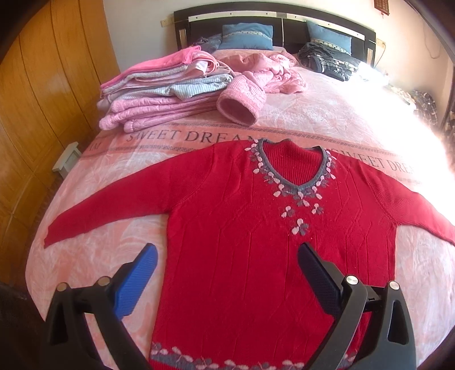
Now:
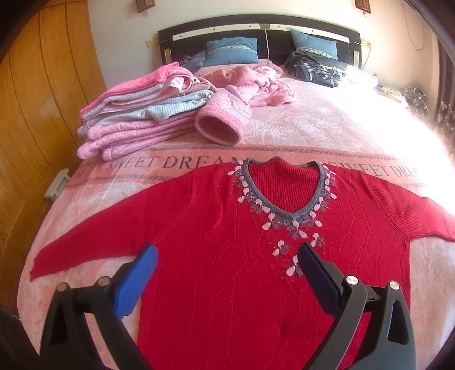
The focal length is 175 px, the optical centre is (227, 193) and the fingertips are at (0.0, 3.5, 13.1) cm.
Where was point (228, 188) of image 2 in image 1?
[245, 161]
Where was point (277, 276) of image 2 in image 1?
[284, 234]
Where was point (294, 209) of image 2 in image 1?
[300, 183]
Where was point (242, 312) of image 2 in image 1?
[255, 261]
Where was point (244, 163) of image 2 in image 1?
[259, 142]
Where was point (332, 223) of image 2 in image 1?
[330, 197]
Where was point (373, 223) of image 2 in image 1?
[365, 203]
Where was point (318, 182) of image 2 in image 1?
[321, 164]
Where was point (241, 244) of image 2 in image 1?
[256, 206]
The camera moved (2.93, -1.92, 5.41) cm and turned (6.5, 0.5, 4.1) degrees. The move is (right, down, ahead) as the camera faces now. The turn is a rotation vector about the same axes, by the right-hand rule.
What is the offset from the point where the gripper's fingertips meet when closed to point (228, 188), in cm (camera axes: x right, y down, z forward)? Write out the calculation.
Match in image 1: (245, 161)
Lens distortion: small
With the camera's turn undone = (245, 161) rotated by (-6.5, -0.5, -4.1) degrees = (242, 180)
Shift in x = 242 − 228 = 14 px
Pixels from centre = 242 − 227 = 15 px
Depth = (focal length × move right − pixels from centre × move ahead) / shift = (175 × 2.93 − 15 × 5.41) / 14 = (512.75 − 81.15) / 14 = 431.6 / 14 = 30.8 cm
Right of the camera = (x − centre x) × depth / focal length = (228 − 227) × 30.8 / 175 = 0.2 cm
Down from the camera = (y − centre y) × depth / focal length = (188 − 193) × 30.8 / 175 = -0.9 cm
Offset = (right, down, depth) − fingertips = (0.2, -0.9, 30.8) − (0.0, 3.5, 13.1) = (0.2, -4.4, 17.7) cm
Between the fingers? no
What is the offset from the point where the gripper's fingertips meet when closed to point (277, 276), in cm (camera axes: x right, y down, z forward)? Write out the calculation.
Match in image 1: (284, 234)
Lens distortion: too large to triangulate
Depth by eye ≈ 19.5 cm
Right of the camera ≈ 6.3 cm
Down from the camera ≈ 10.4 cm
Offset = (right, down, depth) − fingertips = (6.3, 10.4, 19.5) − (0.0, 3.5, 13.1) = (6.3, 6.9, 6.4) cm
Between the fingers? no
